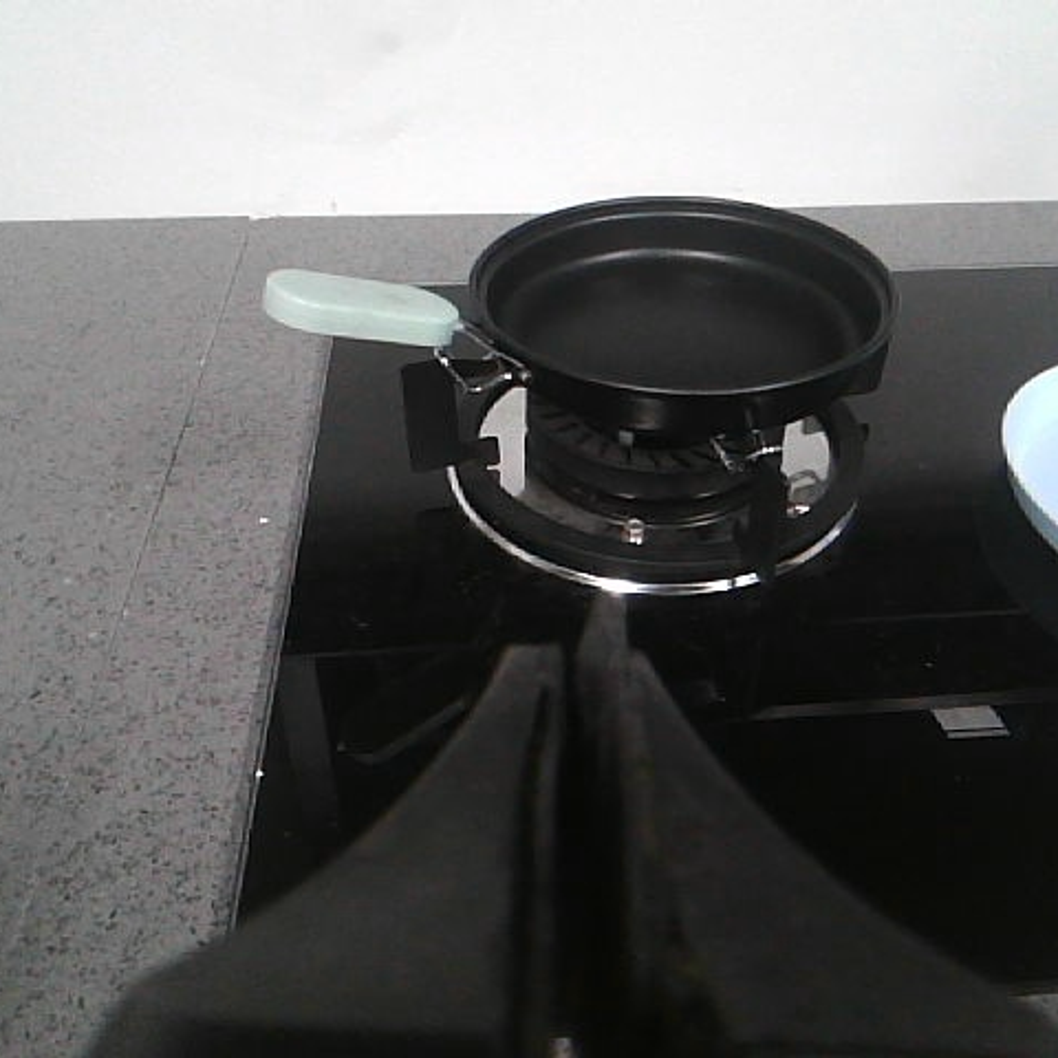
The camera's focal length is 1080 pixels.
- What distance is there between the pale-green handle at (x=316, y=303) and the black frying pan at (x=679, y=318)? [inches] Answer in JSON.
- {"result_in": 6.9}
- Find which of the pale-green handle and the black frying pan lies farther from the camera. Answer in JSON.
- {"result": "black frying pan"}
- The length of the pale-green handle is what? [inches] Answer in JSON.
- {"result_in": 2.5}
